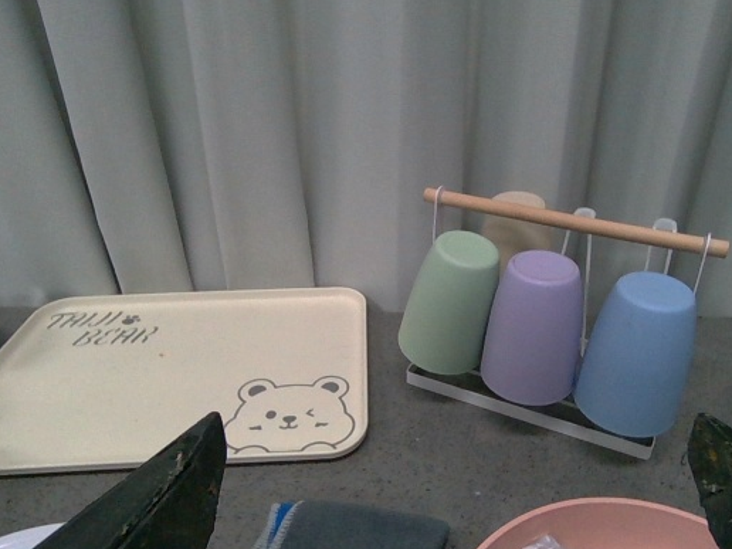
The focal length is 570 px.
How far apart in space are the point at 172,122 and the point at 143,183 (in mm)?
69

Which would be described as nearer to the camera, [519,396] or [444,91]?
[519,396]

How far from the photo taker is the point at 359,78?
55.6 cm

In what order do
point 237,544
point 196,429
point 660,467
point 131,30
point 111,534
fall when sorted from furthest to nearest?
point 131,30, point 660,467, point 237,544, point 196,429, point 111,534

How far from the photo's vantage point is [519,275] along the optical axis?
0.41 metres

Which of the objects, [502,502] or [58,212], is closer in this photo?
[502,502]

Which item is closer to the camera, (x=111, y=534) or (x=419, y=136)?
(x=111, y=534)

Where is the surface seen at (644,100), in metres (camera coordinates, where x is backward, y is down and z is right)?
(-0.567, -0.179, 0.285)

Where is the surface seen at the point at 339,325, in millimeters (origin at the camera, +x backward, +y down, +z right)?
(-632, 57, -29)

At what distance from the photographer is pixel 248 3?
0.52 metres

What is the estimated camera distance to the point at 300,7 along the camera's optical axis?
1.778 ft

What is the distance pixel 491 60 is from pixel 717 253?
28.4 cm

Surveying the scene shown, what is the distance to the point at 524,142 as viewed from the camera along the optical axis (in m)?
0.58

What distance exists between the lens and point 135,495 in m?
0.08

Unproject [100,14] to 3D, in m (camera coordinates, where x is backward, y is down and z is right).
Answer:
(-0.525, -0.231, -0.236)

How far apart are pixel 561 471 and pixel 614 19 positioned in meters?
0.43

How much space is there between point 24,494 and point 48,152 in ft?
1.11

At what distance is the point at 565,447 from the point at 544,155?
0.29 m

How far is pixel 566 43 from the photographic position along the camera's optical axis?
20.63 inches

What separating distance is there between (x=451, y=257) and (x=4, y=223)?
50.7 centimetres

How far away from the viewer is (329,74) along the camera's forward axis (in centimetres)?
56.2

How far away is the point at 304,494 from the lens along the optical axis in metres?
0.44

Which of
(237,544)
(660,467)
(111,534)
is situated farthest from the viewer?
(660,467)
